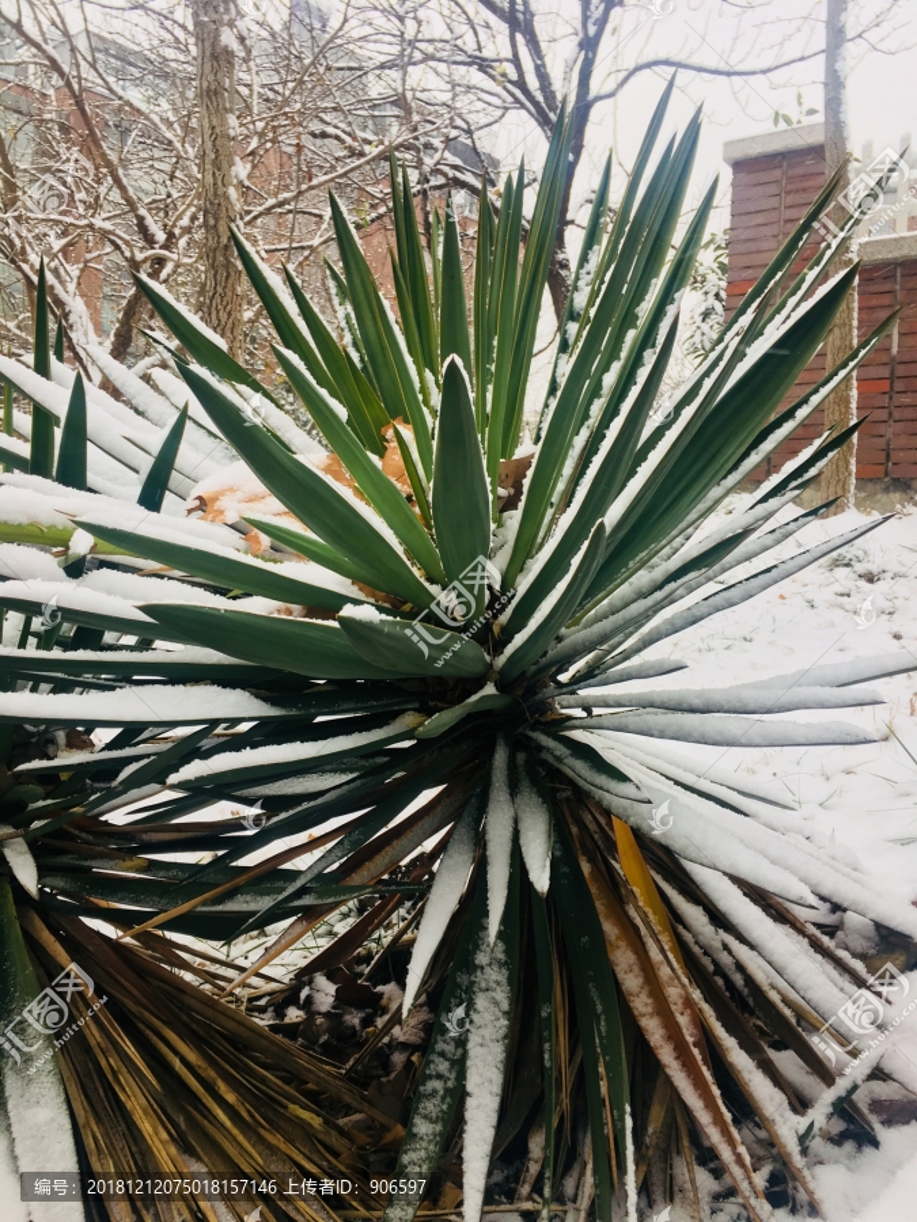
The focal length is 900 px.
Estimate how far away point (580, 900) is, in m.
0.919
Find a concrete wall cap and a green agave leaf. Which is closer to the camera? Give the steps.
Concrete wall cap: at (773, 143), depth ≈ 403.9 cm
Green agave leaf: at (591, 361), depth ≈ 97.8 cm
Depths: 97.8 < 403.9
Answer: green agave leaf
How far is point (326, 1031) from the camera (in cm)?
118.5
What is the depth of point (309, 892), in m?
0.876
